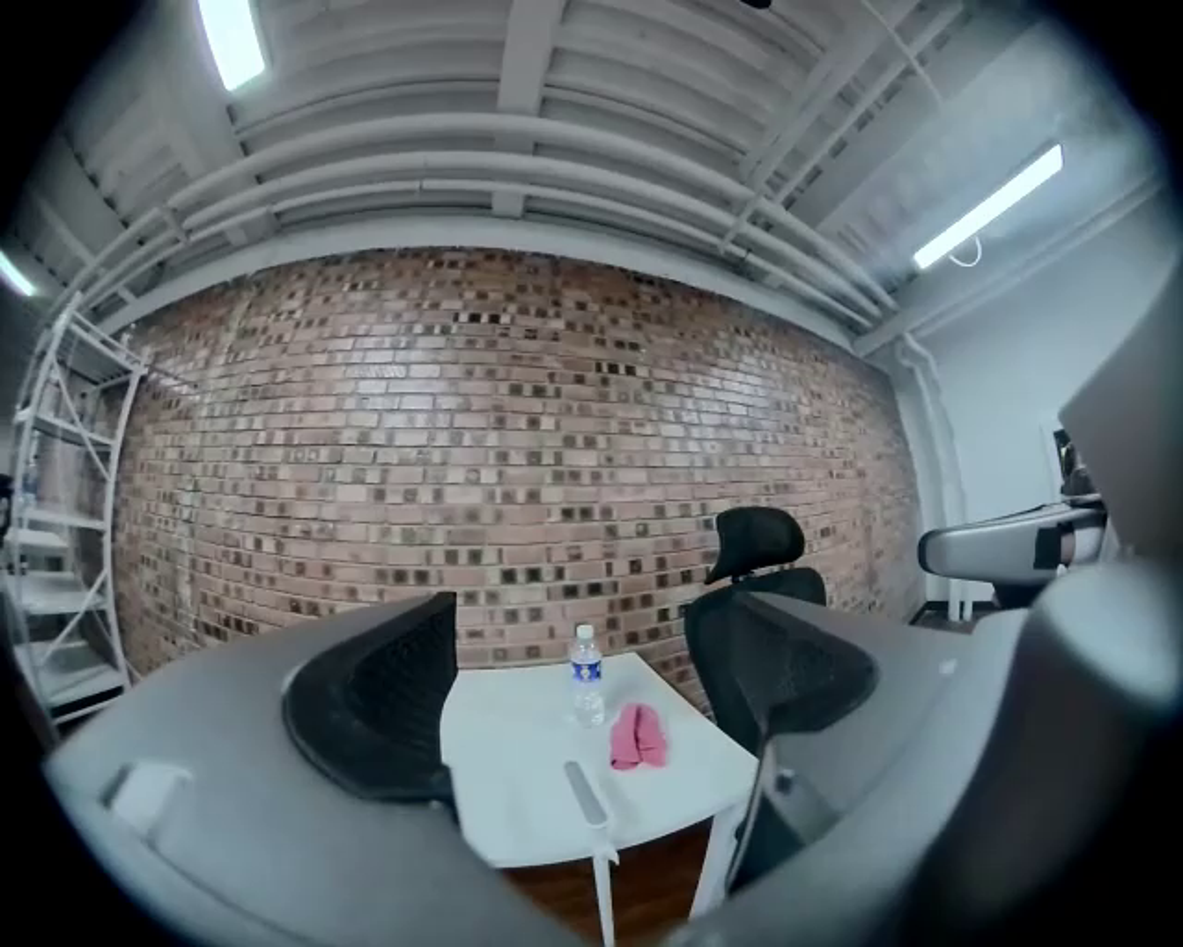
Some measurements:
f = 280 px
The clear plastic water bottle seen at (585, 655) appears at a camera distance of 474 millimeters.
